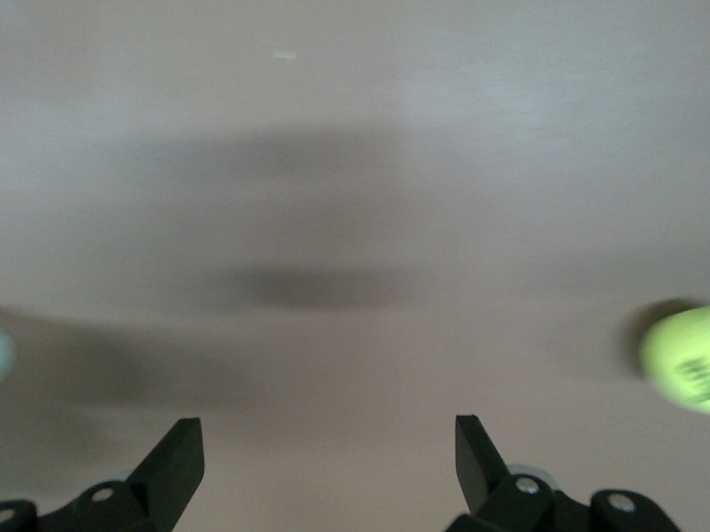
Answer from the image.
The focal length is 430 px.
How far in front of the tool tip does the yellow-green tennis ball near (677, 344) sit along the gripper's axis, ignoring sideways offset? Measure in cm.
11.1 centimeters
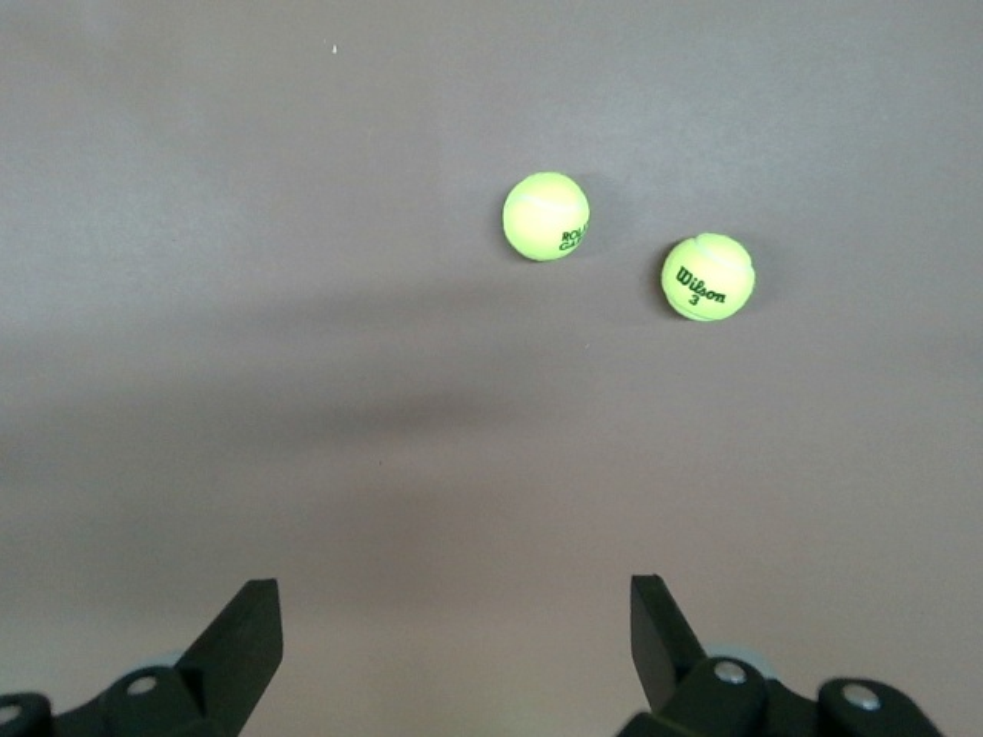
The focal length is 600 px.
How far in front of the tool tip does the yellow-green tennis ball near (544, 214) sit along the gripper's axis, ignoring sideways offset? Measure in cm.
29.4 centimeters
